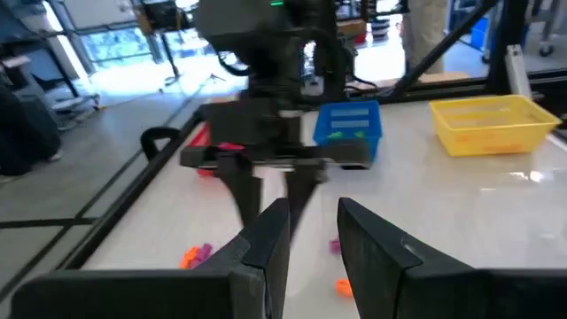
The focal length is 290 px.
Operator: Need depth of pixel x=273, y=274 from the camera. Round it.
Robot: Pixel x=273, y=274 sits 7 centimetres from the camera.
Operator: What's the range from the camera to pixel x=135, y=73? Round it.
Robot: From the viewpoint of this photo, pixel x=135, y=73 is 461 centimetres away.
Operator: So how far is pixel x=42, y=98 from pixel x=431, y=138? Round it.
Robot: Pixel x=42, y=98 and pixel x=431, y=138 sit about 403 centimetres from each other.
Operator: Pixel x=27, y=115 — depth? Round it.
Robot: The camera sees pixel x=27, y=115 at a depth of 262 centimetres.
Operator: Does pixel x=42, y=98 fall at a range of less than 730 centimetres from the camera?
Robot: Yes
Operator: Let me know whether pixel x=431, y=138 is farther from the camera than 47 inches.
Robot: No
